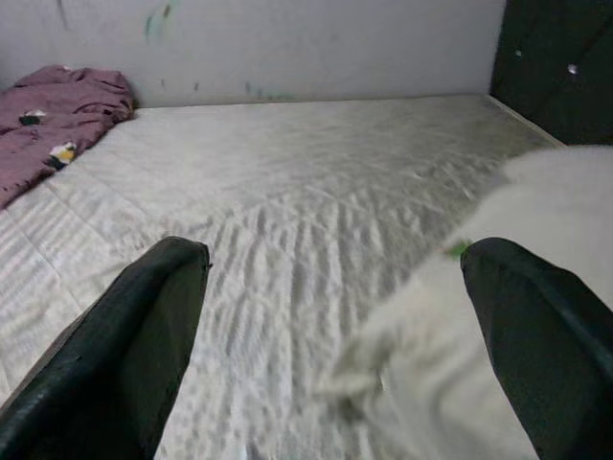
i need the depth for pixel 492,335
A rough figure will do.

The depth is 9 cm.

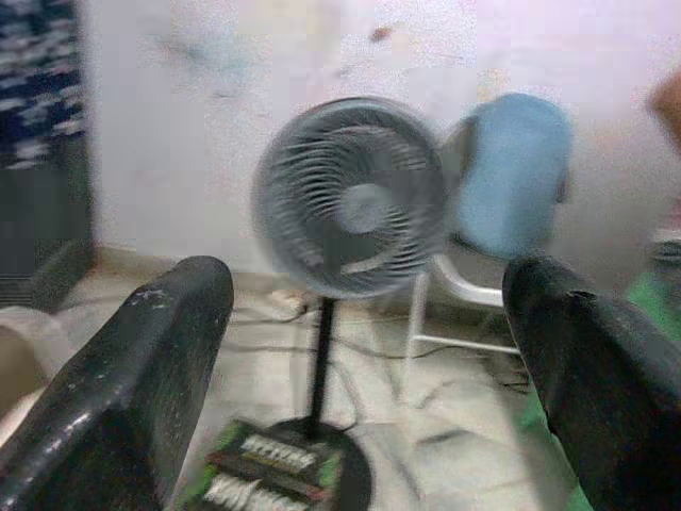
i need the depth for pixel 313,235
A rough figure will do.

The depth is 56 cm.

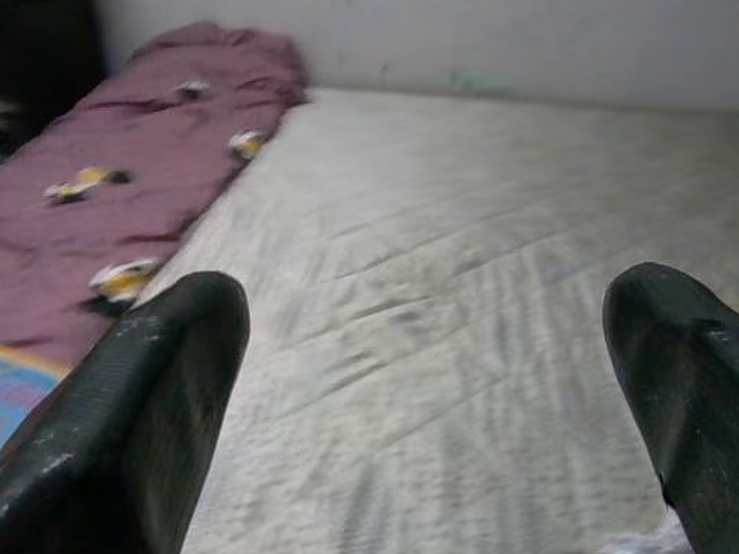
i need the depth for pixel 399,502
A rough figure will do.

The depth is 53 cm.

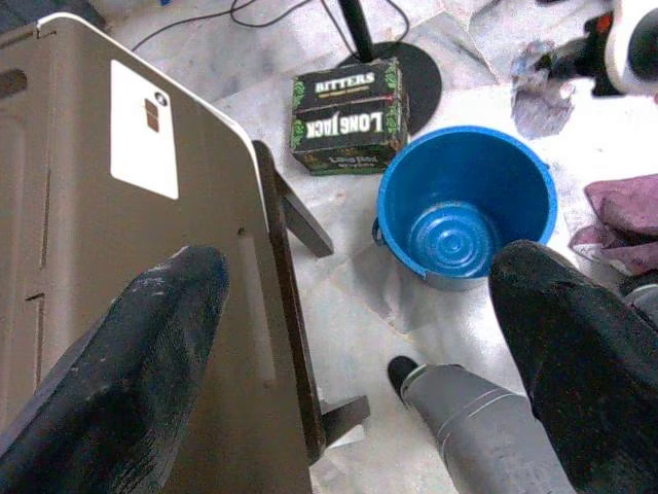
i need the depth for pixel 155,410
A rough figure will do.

The depth is 7 cm.

